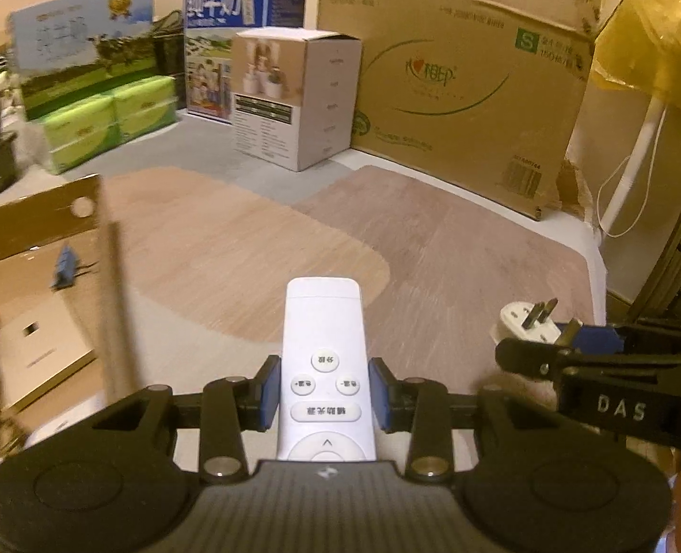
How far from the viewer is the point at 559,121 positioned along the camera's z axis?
0.360m

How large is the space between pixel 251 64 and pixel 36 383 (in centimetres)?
43.5

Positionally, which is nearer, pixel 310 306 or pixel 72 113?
pixel 310 306

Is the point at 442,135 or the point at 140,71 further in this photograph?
the point at 140,71

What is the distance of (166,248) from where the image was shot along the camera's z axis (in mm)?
321

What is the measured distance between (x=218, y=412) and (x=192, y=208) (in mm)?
345

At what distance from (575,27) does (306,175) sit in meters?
0.414

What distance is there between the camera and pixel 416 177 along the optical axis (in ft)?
1.635

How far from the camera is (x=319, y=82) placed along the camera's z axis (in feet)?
1.324

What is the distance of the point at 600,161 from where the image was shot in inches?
30.46

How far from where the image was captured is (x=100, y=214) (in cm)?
26.2

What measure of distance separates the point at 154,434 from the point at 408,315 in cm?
24.9

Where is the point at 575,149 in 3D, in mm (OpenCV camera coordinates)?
(718, -387, 858)

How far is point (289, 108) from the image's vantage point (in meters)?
0.411

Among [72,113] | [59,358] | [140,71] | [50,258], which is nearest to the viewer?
[59,358]

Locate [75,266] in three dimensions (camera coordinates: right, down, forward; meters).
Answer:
(-0.257, -0.011, 0.275)

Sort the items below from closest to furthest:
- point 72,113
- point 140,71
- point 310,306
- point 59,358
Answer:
point 310,306 → point 59,358 → point 72,113 → point 140,71

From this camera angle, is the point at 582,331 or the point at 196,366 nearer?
the point at 582,331

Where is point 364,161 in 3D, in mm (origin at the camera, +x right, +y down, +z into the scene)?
(37, -172, 515)

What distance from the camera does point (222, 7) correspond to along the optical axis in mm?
443

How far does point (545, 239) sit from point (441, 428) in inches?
17.16

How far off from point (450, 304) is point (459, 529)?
280mm

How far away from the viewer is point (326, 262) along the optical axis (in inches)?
13.12
